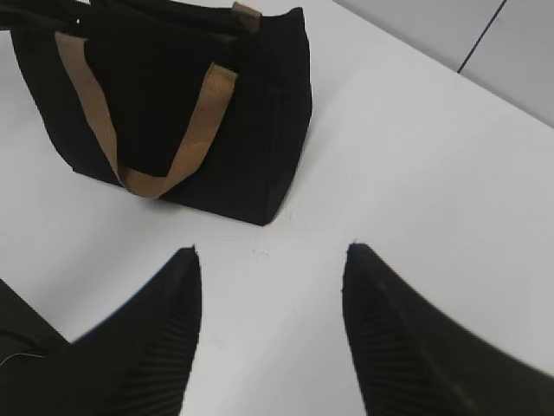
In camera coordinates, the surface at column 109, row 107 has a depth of 38 cm.
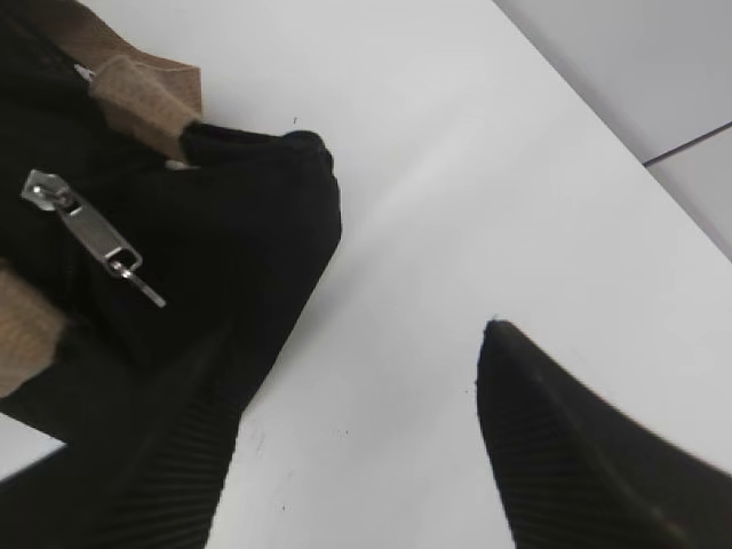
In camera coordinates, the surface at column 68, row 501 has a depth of 6 cm.
